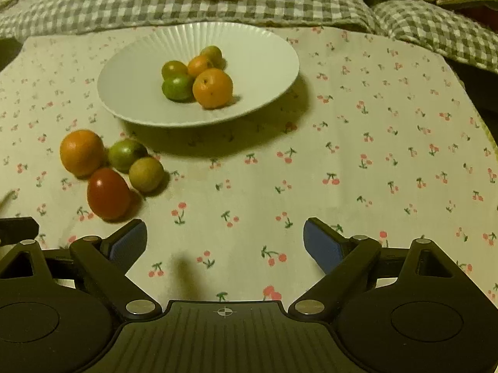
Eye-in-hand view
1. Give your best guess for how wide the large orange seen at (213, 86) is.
0.036 m
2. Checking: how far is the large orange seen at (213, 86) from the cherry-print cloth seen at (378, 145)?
0.163 m
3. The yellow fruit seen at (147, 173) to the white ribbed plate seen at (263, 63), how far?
0.178 m
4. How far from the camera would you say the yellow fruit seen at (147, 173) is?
0.213 m
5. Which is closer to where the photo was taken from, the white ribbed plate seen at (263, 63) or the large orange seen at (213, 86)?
the large orange
